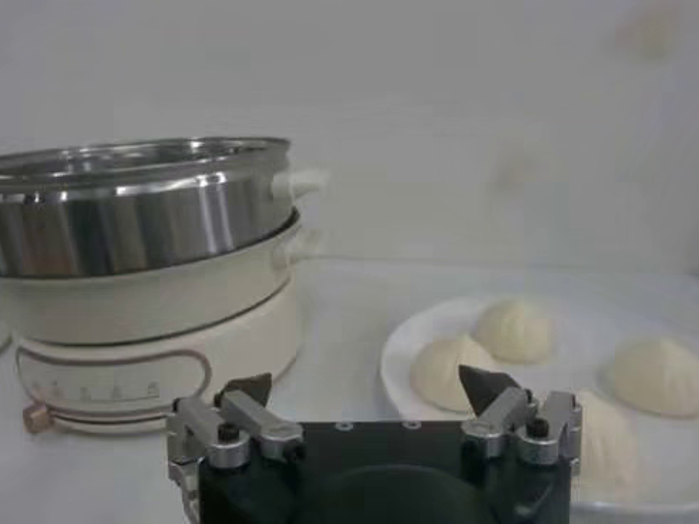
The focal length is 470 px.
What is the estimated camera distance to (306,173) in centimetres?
43.2

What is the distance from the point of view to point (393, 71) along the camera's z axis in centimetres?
69.6

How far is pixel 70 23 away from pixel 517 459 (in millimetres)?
958

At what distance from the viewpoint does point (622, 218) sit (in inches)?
26.94

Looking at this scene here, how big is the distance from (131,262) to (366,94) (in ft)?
1.614

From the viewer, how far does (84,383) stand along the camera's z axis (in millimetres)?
364

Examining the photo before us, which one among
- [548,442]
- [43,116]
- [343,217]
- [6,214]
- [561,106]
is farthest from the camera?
[43,116]

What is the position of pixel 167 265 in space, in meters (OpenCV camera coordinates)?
(-0.136, 0.003, 0.349)

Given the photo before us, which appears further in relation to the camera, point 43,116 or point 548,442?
point 43,116

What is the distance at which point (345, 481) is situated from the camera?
0.134m

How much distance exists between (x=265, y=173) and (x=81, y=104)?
622mm

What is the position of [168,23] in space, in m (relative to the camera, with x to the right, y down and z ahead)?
(-0.295, -0.388, 0.762)

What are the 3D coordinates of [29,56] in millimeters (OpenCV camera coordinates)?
(-568, -364, 825)

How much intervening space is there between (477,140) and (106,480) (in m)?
0.615

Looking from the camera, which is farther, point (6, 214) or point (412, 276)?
point (412, 276)

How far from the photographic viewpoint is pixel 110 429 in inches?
15.05

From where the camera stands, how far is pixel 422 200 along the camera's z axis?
0.740m

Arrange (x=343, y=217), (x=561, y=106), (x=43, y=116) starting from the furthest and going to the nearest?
(x=43, y=116) → (x=343, y=217) → (x=561, y=106)

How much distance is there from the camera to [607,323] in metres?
0.519

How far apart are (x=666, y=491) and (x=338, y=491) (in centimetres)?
28.5

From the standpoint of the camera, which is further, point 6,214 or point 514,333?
point 514,333

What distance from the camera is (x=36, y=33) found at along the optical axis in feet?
2.659

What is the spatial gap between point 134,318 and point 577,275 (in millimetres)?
615
